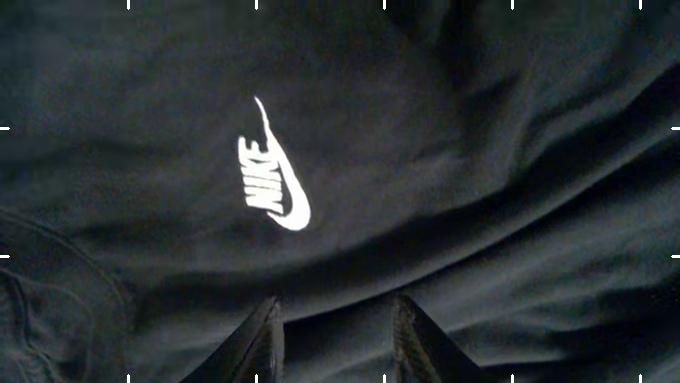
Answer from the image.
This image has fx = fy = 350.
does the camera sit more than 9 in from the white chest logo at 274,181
No.
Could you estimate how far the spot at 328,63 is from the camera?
5.2 in.
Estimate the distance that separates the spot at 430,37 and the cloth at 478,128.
1.6 in.
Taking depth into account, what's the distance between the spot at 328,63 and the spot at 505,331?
5.4 in.
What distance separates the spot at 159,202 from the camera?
5.5 in.
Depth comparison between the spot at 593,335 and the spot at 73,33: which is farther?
The spot at 593,335.
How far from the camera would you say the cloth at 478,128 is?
5.4 in.
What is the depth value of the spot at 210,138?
5.3 in.
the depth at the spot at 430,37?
5.1 in.
